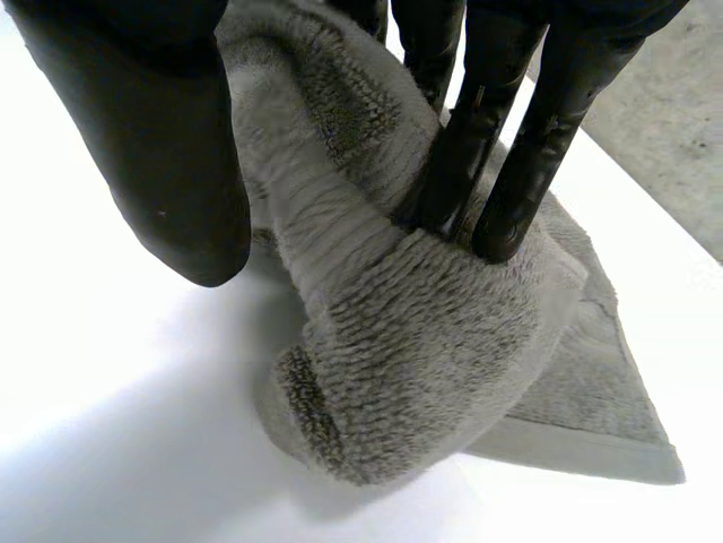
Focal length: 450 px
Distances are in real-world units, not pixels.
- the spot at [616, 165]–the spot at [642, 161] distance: 54 millimetres
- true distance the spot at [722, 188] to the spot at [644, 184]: 82 millimetres
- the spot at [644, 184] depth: 587 millimetres
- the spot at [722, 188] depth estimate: 533 millimetres
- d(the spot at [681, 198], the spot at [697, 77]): 143 millimetres
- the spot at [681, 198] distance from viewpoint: 563 millimetres
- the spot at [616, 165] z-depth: 558 millimetres
